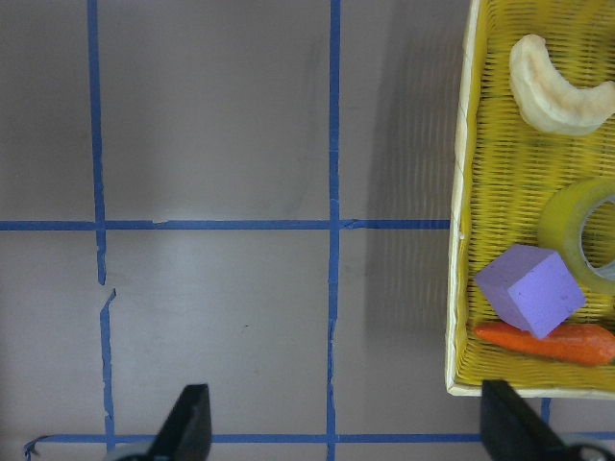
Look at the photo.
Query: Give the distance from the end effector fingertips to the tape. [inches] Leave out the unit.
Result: 14.1
